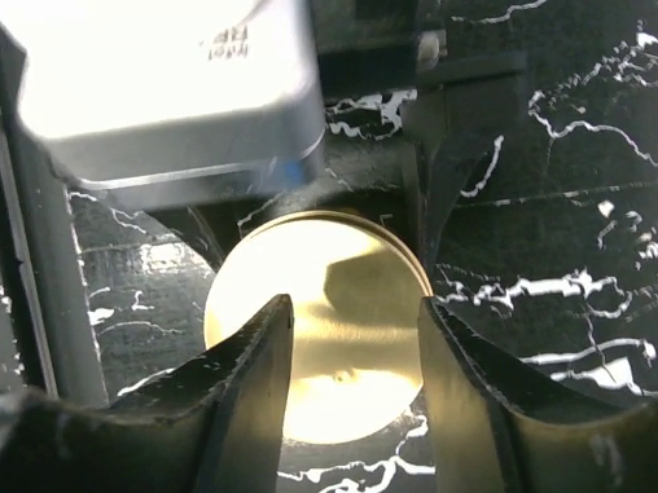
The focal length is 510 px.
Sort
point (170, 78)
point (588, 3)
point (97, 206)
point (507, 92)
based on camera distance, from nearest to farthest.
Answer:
point (170, 78), point (507, 92), point (588, 3), point (97, 206)

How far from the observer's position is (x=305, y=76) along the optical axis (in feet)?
0.228

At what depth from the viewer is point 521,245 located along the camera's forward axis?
0.764 feet

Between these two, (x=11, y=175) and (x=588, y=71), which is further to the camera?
(x=11, y=175)

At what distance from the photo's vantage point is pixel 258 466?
0.106 metres

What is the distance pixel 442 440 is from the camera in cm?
11.3

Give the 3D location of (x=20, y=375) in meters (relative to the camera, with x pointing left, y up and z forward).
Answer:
(0.160, -0.067, 0.272)

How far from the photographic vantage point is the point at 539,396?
0.075 meters

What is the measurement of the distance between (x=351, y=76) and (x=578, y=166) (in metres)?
0.183

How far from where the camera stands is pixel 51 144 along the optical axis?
7.1cm

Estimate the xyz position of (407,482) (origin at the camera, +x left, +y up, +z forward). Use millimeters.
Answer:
(-40, -119, 254)

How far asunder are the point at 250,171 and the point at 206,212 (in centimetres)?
11.0

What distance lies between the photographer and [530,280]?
23.4 centimetres

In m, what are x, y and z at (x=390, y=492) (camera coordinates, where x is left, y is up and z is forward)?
(-0.031, -0.125, 0.256)

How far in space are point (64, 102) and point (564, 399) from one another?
0.271 feet

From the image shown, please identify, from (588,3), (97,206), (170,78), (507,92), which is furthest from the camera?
(97,206)

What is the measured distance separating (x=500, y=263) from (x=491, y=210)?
2.6cm

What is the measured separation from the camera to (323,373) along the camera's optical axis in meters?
0.176

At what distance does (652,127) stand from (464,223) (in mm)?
95

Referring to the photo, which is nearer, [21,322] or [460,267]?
[460,267]

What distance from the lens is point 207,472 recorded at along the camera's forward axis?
0.244ft

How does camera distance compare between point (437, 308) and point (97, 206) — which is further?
point (97, 206)

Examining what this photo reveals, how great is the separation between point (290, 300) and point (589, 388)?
168 mm
